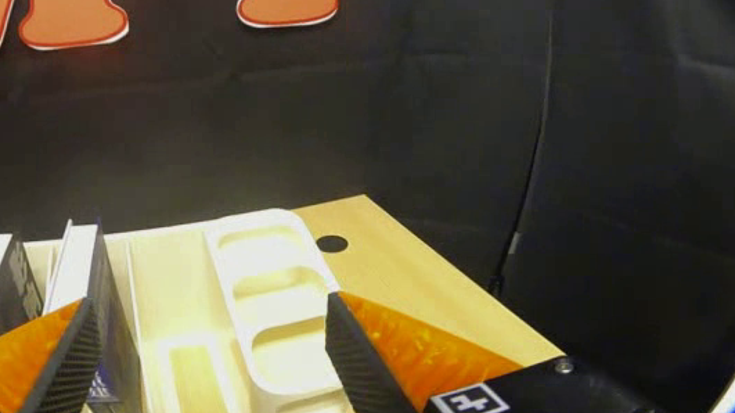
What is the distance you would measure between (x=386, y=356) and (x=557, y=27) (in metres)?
0.778

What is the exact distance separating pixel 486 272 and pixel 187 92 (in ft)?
2.604

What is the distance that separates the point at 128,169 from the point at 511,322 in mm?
579

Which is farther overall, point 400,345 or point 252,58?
point 252,58

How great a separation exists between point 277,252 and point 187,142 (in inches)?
11.29

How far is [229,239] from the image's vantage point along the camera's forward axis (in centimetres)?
41.6

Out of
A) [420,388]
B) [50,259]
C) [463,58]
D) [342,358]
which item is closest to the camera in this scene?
[420,388]

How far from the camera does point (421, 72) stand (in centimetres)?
69.7

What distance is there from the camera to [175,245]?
0.402m

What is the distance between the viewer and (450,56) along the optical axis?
700 millimetres

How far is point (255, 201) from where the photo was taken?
27.71 inches

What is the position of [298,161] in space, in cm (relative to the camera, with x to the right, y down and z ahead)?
(-11.0, -8.1, 69.8)

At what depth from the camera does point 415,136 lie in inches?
30.30

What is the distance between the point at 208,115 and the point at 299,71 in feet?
0.490

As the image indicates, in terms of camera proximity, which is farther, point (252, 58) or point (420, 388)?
point (252, 58)

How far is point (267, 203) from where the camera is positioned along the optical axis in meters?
0.718

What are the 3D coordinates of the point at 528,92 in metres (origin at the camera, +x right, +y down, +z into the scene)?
(0.326, -0.221, 0.801)

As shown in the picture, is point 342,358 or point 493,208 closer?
point 342,358

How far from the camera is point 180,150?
0.584 m

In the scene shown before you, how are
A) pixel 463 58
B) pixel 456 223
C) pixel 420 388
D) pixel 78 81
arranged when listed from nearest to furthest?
pixel 420 388
pixel 78 81
pixel 463 58
pixel 456 223

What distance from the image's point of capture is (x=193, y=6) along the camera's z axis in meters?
0.457

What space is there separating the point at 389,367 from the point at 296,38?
553mm

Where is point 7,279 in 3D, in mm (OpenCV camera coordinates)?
(-246, 76, 240)
